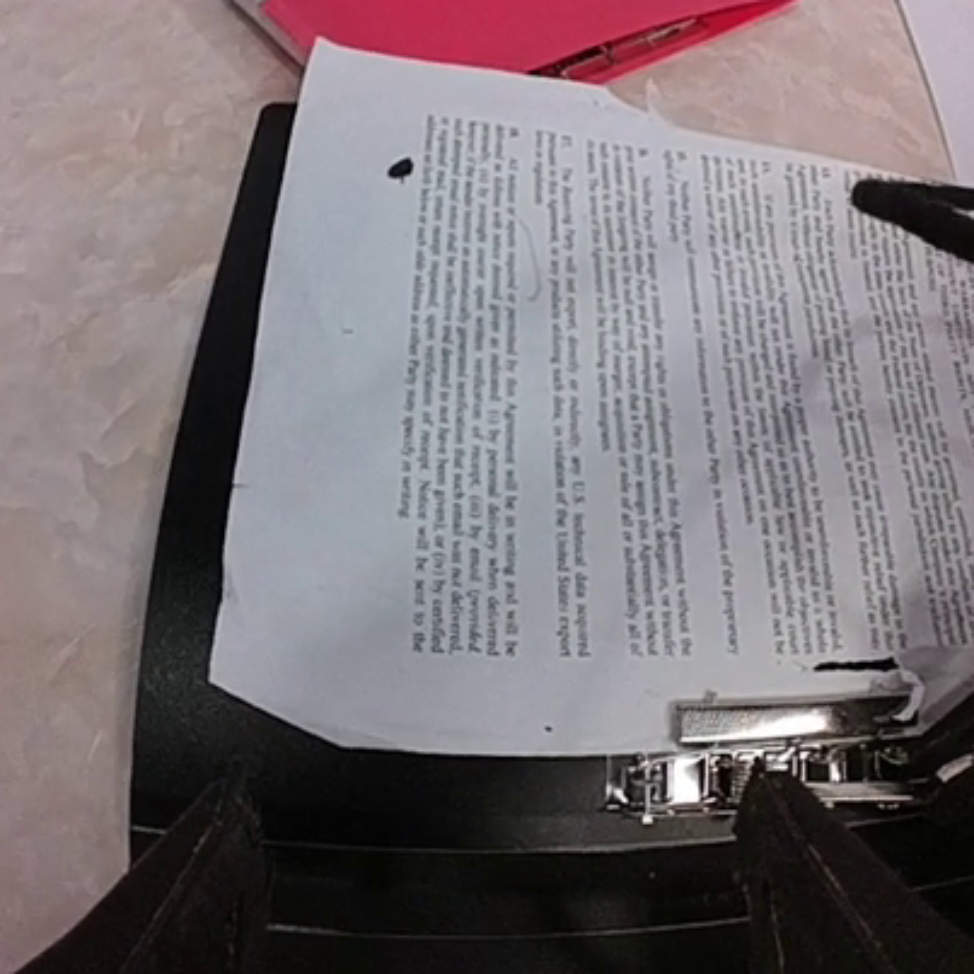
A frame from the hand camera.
Query: How far laterally do the gripper fingers have to travel to be aligned with the printed sheet at <634, 421>, in mm? No need to be exact. Answer in a sentence.
Result: I need to move sideways to line up with the printed sheet at <634, 421>, and the move is 29 millimetres right.
Query: In the approach direction, what's the distance between the fingertips and the printed sheet at <634, 421>, in mm? No need to be exact. Answer in a sentence.
Result: The approach-axis offset between the TCP and the printed sheet at <634, 421> is 130 millimetres.
Query: What's the left-right separation from the fingertips to the metal clip at <791, 721>, in mm? No need to be exact. Answer in a sentence.
Result: Lining my fingers up with the metal clip at <791, 721> takes a sideways move of 64 millimetres right.
